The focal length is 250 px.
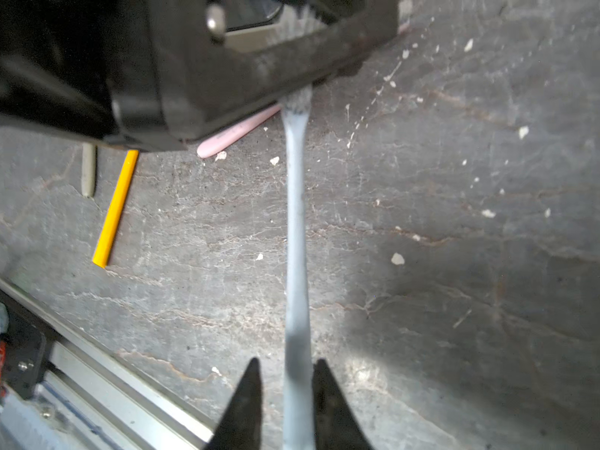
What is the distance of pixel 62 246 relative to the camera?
27.2 centimetres

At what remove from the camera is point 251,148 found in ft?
0.68

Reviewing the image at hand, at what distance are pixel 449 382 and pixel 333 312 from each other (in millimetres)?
74

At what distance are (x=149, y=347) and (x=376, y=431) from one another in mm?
226

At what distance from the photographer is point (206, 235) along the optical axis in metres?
0.21

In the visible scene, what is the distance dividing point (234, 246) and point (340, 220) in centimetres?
8.7

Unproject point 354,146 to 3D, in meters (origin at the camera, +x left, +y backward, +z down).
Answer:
(-0.039, -0.181, -0.052)

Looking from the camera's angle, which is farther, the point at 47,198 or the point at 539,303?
the point at 47,198

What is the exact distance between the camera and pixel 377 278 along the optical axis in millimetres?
167

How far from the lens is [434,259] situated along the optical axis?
15.8 centimetres

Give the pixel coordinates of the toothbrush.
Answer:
(296, 234)

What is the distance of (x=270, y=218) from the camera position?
19.6 cm

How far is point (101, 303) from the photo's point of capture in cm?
24.3

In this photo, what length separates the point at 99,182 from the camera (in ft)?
0.87

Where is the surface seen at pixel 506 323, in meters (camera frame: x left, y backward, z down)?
(-0.114, -0.144, 0.051)

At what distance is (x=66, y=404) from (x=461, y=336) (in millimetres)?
354

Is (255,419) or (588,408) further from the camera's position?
(588,408)

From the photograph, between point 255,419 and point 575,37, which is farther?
point 575,37
